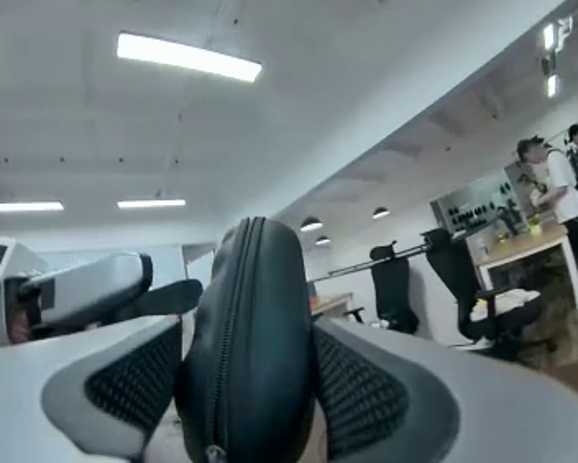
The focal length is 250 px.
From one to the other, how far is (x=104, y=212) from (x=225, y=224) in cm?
275.2

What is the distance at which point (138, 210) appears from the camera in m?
4.77

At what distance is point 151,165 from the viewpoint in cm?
405.7

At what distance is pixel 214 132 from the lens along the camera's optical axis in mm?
3702

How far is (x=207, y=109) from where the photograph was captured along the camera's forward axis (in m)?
3.16

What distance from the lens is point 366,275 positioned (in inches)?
104.95

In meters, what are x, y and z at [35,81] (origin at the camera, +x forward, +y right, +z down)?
(1.610, -2.884, -1.661)

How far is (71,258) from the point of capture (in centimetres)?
374.4

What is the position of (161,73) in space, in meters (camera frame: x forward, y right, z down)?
(2.304, -1.473, -1.864)

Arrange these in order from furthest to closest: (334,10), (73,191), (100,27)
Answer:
(73,191), (334,10), (100,27)

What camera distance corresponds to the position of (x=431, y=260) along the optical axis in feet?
5.64

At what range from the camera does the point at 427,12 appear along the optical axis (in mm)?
1673

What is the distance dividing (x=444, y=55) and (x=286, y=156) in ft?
8.04

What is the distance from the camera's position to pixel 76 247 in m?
3.85

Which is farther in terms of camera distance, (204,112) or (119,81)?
(204,112)

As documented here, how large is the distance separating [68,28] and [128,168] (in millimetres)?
2847

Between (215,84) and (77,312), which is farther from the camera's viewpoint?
(215,84)

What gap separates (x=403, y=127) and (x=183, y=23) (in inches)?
96.03

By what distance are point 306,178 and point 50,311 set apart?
11.138ft

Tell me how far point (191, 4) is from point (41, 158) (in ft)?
11.64

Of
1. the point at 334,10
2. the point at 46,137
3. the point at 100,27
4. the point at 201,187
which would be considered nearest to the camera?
the point at 100,27

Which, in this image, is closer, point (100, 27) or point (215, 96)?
point (100, 27)

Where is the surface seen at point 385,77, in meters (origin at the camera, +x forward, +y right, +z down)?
(2.215, 1.039, -1.535)
